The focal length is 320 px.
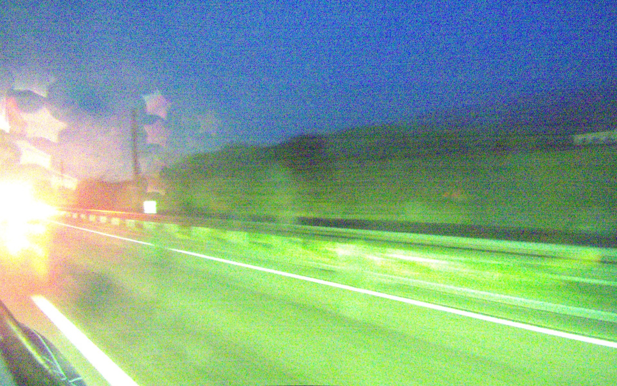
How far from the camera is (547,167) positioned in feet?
17.1

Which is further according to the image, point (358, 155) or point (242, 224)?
point (242, 224)

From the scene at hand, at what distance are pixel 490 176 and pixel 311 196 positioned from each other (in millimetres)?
4171

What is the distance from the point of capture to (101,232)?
1437cm

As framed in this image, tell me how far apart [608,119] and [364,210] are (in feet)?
14.4

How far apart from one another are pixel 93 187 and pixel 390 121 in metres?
21.2

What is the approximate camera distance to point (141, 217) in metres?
13.3

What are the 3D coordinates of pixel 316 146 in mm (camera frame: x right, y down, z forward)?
(329, -1153, 8300)

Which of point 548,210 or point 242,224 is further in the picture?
point 242,224

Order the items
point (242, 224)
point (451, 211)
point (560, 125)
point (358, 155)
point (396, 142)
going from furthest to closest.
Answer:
point (242, 224) → point (358, 155) → point (396, 142) → point (451, 211) → point (560, 125)

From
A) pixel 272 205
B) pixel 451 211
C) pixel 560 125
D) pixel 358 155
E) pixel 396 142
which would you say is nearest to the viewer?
pixel 560 125

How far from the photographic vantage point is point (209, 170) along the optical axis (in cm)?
1151

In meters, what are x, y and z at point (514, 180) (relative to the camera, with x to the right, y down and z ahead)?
(3.65, -0.19, 5.55)

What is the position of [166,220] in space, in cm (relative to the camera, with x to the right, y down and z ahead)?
(-562, 113, 1310)

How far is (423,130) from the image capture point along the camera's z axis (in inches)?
260

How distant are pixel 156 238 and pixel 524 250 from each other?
1133 cm

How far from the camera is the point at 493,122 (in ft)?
18.9

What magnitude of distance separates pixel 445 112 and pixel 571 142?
2.07 metres

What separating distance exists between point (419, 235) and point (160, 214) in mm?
12392

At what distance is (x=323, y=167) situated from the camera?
318 inches

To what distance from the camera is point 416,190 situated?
21.9 ft

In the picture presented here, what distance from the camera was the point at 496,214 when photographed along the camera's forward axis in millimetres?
5718

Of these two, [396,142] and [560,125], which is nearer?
[560,125]
